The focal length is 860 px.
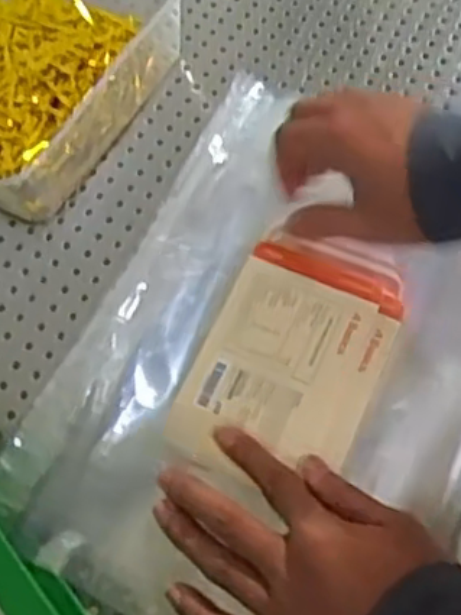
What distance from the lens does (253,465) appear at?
0.474m

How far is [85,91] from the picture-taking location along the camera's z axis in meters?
0.580

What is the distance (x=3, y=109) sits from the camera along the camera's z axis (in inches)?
22.86

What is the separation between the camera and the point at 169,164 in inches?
22.30

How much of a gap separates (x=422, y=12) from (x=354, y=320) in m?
0.260

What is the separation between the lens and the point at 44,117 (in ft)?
1.885

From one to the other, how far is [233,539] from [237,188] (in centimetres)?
20.1

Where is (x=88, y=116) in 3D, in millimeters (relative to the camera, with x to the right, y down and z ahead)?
(-94, -128, 573)

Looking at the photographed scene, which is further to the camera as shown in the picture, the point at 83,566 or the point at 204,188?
the point at 204,188

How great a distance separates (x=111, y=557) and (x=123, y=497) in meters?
0.029

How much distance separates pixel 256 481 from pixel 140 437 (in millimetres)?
69

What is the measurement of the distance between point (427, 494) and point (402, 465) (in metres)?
0.019

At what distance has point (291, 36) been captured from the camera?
606 millimetres

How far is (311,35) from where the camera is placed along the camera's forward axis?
603 millimetres

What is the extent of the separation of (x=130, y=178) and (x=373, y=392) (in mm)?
212

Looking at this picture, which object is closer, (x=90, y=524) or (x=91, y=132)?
(x=90, y=524)

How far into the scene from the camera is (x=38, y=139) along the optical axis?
568 millimetres

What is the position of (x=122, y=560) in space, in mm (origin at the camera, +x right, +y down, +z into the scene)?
(-53, 126, 470)

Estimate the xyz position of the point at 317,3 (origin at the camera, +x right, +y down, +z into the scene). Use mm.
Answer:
(64, -229, 619)

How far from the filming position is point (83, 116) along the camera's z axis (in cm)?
57.1
